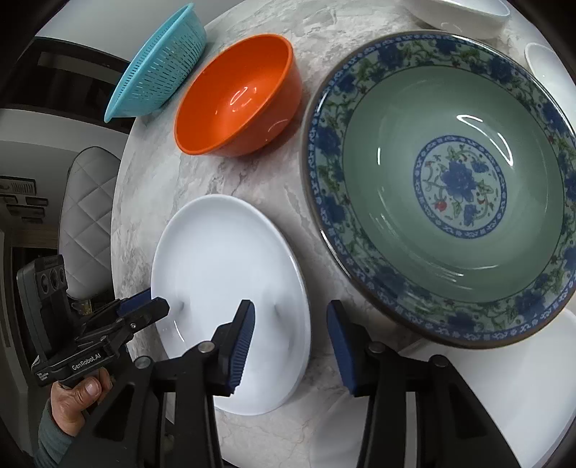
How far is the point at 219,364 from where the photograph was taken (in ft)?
0.224

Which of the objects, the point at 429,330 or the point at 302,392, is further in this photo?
the point at 302,392

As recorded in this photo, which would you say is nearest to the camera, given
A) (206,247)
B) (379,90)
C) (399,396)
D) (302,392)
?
(399,396)

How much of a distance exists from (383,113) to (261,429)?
26.1 centimetres

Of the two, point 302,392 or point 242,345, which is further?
point 302,392

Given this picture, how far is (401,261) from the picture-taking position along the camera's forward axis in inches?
3.33

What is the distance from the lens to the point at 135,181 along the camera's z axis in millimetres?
295

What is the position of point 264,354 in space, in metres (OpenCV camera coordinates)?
(-0.018, 0.078, 0.149)

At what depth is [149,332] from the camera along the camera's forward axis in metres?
0.251

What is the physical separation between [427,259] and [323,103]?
0.086 meters

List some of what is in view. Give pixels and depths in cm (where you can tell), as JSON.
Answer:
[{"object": "orange bowl", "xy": [237, 97], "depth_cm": 16.6}, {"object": "teal basket", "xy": [162, 64]}, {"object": "big green bowl", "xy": [449, 194], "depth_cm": 9.0}]

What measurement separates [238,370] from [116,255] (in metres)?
0.403

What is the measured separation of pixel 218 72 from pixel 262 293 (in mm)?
193

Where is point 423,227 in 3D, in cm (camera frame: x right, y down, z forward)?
(6.8, -1.0, 9.7)

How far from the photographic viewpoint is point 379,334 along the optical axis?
11.4cm

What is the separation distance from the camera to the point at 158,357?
241 millimetres

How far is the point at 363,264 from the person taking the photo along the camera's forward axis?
0.076 m

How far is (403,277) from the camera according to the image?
0.255ft
